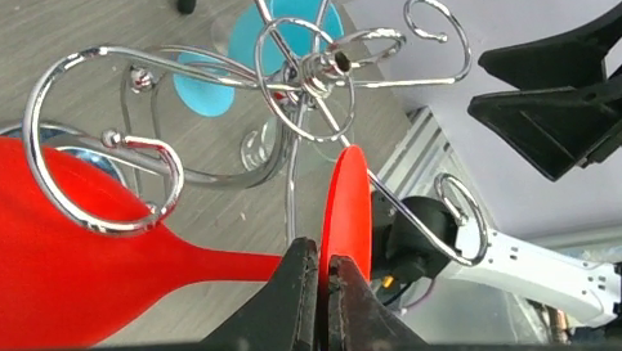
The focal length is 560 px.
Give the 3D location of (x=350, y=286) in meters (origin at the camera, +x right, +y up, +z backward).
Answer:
(0.008, -0.022, -0.110)

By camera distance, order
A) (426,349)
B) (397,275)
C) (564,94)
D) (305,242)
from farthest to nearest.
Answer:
(397,275)
(564,94)
(305,242)
(426,349)

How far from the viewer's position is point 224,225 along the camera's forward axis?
23.03 inches

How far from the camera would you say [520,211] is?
0.919 metres

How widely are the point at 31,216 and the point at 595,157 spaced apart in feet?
1.167

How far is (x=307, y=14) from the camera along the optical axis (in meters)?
0.530

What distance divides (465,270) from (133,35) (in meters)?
0.421

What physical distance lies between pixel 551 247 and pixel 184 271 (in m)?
0.866

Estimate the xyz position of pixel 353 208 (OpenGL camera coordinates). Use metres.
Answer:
(0.013, -0.010, -0.163)

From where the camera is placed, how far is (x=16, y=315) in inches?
6.42

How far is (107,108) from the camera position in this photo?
1.721ft

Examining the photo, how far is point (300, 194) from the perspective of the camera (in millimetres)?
667

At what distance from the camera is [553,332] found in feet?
3.338

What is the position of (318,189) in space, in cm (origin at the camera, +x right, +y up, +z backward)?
(1.1, -1.8, -69.0)

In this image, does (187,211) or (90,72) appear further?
(187,211)

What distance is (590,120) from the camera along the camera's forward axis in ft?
1.176

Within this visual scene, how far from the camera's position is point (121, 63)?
1.786 feet

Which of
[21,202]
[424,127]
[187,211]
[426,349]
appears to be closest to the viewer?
[426,349]

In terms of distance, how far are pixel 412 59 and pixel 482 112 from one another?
0.474 meters

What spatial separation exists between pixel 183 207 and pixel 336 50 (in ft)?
1.203

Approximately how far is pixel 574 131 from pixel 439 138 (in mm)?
545

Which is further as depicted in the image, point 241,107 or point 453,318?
point 453,318

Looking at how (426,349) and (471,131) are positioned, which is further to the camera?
(471,131)
